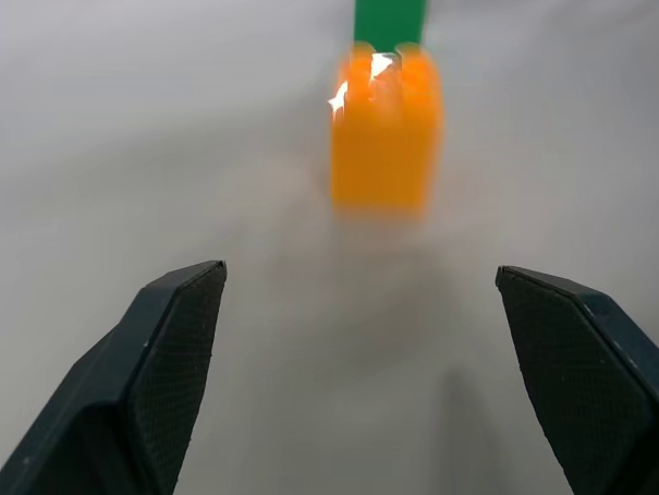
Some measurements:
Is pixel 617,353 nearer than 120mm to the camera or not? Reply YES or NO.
YES.

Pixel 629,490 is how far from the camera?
60mm.

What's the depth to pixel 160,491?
65mm.

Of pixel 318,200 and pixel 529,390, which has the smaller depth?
Pixel 529,390.

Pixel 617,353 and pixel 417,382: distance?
48mm.

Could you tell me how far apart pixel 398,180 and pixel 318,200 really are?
29mm.

